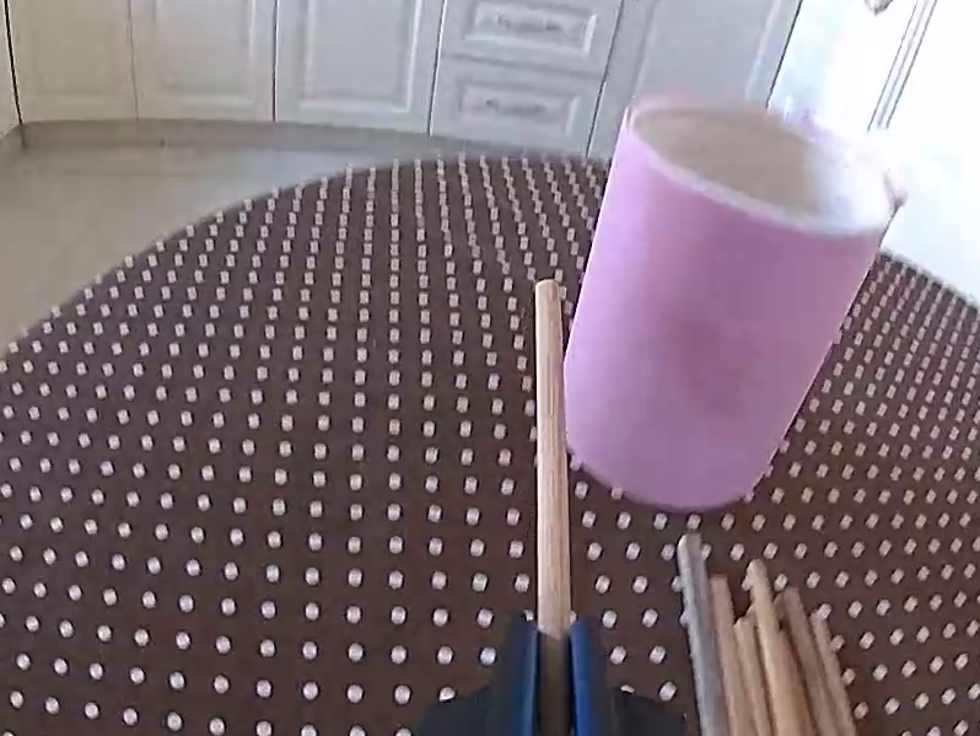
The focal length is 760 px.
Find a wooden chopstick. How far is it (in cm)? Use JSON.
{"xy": [552, 454], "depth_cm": 14.8}
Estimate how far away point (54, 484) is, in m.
0.205
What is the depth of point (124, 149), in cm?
164.3
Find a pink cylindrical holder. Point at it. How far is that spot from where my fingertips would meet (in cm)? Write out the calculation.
Where the fingertips would meet: pixel (554, 651), depth ~ 13.1 cm
Pink cylindrical holder: pixel (743, 226), depth ~ 17.0 cm
Ahead = object depth - fingertip depth = 17.0 - 13.1 = 3.9 cm
Right of the fingertips ~ 4.4 cm
Down from the fingertips ~ -8.8 cm
Total distance = sqrt(ahead**2 + right**2 + down**2) = sqrt(3.9**2 + 4.4**2 + (-8.8)**2) = 10.6 cm
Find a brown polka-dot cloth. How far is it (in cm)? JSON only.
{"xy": [225, 520], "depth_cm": 21.2}
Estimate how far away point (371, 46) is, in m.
1.570
